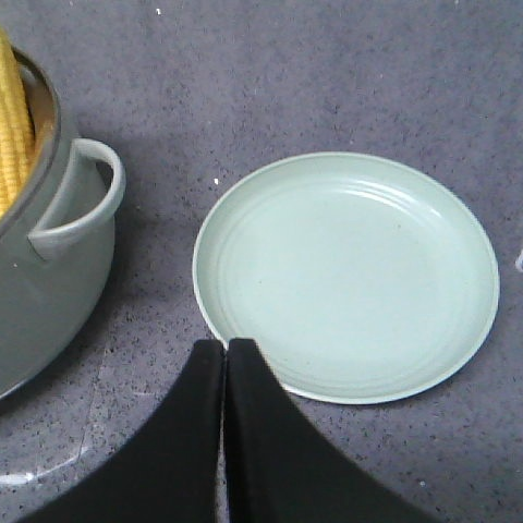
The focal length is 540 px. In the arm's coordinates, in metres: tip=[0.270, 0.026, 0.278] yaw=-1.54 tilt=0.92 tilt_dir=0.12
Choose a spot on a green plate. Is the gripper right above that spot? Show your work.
Green plate: pixel (347, 274)
Going straight down, the gripper lands at: (262, 500)
Offset right in the image: about 0.061 m
Offset up in the image: about 0.142 m
Image right, in the arm's axes = (cos(yaw), sin(yaw)) = (cos(-1.54), sin(-1.54)) = (0.031, -1.000)
Image up, in the arm's axes = (-sin(yaw), cos(yaw)) = (1.000, 0.031)
Move = offset right * image right + offset up * image up = 0.061 * (0.031, -1.000) + 0.142 * (1.000, 0.031) = (0.144, -0.057) m
Goal = tip + move = (0.270, 0.026) + (0.144, -0.057) = (0.414, -0.031) m
Distance to move = sqrt(0.144^2 + (-0.057)^2) = 0.155 m
Lined up (within 0.02 m)? 0.155 >= 0.02, so no
